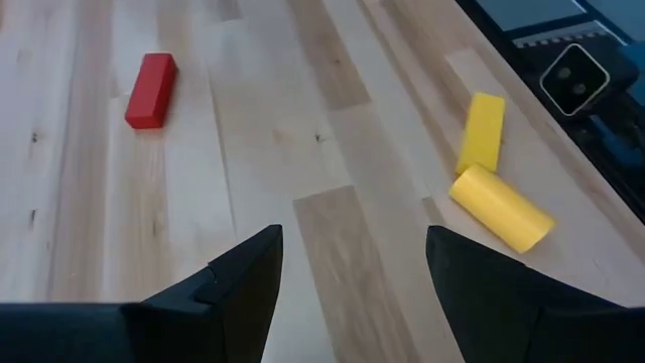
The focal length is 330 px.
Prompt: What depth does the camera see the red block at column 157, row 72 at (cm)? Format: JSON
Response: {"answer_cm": 28.0}

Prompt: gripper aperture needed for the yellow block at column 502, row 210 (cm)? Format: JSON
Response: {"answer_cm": 2.8}

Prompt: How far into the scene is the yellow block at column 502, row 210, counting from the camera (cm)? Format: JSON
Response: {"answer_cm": 20.3}

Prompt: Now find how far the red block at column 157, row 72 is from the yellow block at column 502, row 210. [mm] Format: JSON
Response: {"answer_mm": 290}

